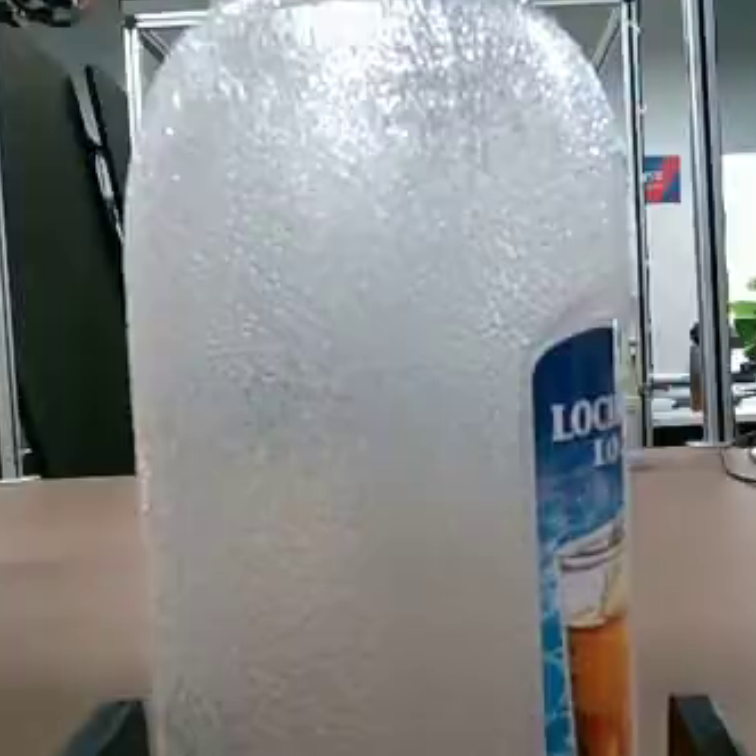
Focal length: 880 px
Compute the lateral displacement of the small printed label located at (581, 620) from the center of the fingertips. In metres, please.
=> Around 0.027 metres right.
